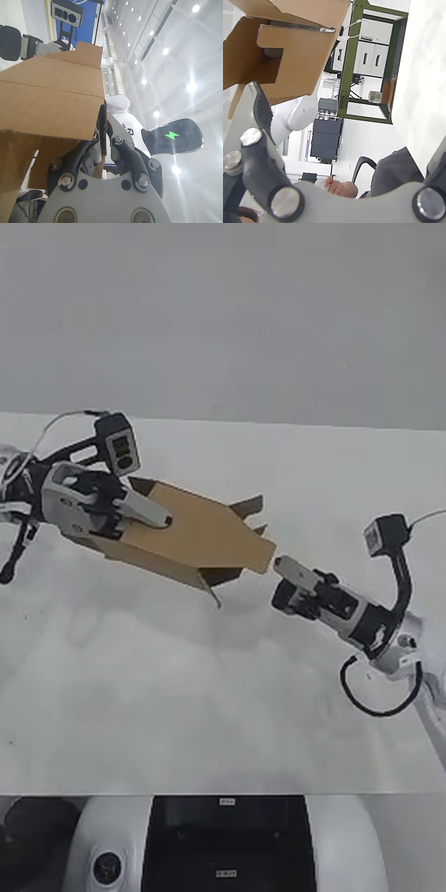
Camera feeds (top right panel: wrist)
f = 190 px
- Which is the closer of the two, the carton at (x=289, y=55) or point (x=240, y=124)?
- Point (x=240, y=124)
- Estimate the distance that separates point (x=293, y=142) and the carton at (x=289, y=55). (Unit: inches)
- 236.5 in
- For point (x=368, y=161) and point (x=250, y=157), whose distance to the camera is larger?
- Point (x=368, y=161)
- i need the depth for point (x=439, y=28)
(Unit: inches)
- 14.7 in
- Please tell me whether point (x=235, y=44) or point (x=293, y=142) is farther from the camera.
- Point (x=293, y=142)
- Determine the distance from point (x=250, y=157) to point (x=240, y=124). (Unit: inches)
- 1.0 in
